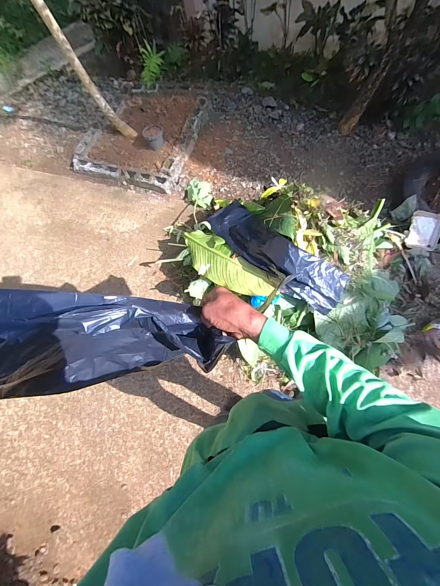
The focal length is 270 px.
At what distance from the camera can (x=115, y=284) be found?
5.460ft

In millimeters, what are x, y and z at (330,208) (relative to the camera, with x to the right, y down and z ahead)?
(501, -385, 1217)

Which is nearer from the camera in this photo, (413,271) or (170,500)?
(170,500)

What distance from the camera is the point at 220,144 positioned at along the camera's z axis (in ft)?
6.65

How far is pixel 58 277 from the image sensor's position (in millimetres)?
1733

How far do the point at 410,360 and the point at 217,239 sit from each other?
113.7cm

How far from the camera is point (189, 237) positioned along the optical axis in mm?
1427

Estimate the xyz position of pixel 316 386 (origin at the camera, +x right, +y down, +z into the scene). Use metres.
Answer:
(0.132, 0.129, 0.369)

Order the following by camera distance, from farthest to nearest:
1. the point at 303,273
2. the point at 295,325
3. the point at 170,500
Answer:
the point at 295,325 → the point at 303,273 → the point at 170,500

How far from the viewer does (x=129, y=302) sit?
429 mm

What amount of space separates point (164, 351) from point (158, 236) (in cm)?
133.6

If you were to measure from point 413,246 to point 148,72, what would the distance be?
237.4 cm

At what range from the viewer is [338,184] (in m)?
1.78

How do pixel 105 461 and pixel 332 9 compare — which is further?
pixel 332 9

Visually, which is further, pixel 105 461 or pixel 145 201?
pixel 145 201

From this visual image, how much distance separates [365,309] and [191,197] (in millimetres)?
1231

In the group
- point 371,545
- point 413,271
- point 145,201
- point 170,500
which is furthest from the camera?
point 145,201

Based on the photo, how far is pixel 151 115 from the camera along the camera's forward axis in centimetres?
212.3

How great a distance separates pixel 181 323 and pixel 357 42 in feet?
7.74

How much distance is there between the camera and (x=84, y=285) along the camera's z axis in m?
1.68

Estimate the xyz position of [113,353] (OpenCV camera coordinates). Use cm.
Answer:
(-19.0, 10.9, 48.1)

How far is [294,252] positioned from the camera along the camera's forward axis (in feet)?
3.48

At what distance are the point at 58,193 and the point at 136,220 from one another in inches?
28.41
